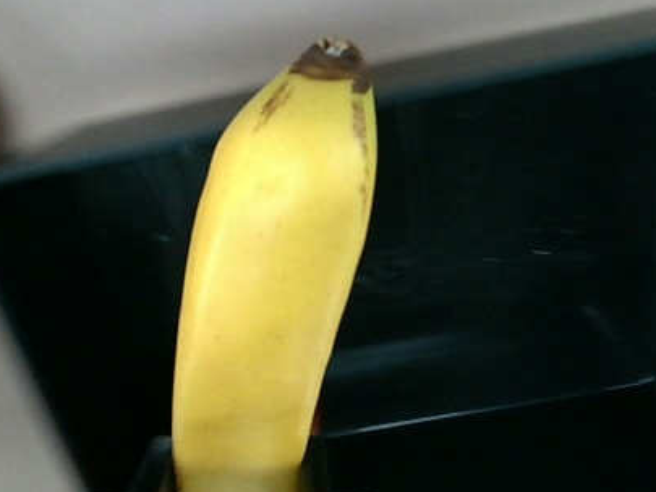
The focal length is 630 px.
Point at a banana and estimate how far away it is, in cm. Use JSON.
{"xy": [281, 224], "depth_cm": 11.7}
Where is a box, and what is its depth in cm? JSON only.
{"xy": [561, 369], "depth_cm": 37.1}
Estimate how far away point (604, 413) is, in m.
0.365
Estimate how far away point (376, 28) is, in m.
0.292
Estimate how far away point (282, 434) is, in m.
0.133
